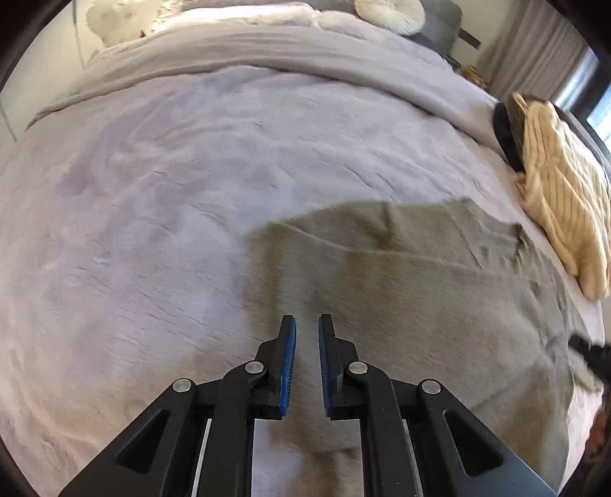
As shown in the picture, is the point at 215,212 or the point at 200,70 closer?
the point at 215,212

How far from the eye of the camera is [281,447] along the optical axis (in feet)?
0.362

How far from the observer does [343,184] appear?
20.8 cm

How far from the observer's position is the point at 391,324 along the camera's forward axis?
0.159 meters

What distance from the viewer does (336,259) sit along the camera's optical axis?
0.565ft

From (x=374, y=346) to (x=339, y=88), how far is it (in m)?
0.375

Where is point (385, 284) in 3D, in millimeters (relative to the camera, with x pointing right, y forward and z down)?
(61, 172, 21)

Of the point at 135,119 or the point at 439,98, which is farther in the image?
the point at 439,98

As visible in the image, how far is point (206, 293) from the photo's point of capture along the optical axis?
0.489ft

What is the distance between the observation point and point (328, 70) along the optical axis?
0.313m

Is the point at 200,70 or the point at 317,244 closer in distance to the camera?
the point at 317,244

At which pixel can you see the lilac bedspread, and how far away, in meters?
(153, 184), 0.175 meters

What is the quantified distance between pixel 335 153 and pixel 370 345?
185mm

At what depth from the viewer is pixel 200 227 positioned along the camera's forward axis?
0.168 metres

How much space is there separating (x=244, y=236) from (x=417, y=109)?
0.389 metres

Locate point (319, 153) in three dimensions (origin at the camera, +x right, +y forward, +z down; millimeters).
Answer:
(14, 222, -104)

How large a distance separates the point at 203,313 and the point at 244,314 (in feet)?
0.092

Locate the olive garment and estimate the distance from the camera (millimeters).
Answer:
(412,291), 175 millimeters

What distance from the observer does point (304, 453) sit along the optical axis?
10.9 cm
